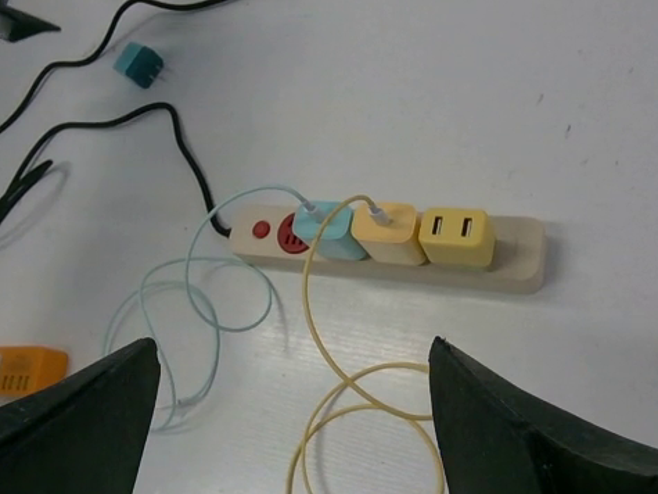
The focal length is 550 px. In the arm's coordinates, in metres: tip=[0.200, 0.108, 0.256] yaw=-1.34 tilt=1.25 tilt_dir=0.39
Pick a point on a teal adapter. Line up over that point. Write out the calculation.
Teal adapter: pixel (331, 231)
Spot straight below the gripper: (473, 428)
Gap right in the picture: about -0.067 m
Gap up in the picture: about 0.126 m
Picture right, in the arm's axes = (cos(yaw), sin(yaw)) = (cos(-1.34), sin(-1.34)) = (0.229, -0.973)
Picture up, in the arm's axes = (-sin(yaw), cos(yaw)) = (0.973, 0.229)
Move = gap right * picture right + gap up * picture up = -0.067 * (0.229, -0.973) + 0.126 * (0.973, 0.229) = (0.107, 0.094) m
Target = tip + move = (0.200, 0.108) + (0.107, 0.094) = (0.307, 0.202) m
Length of the move = sqrt(0.107^2 + 0.094^2) = 0.142 m
Lined up before moving (within 0.02 m)? 0.142 >= 0.02, so no
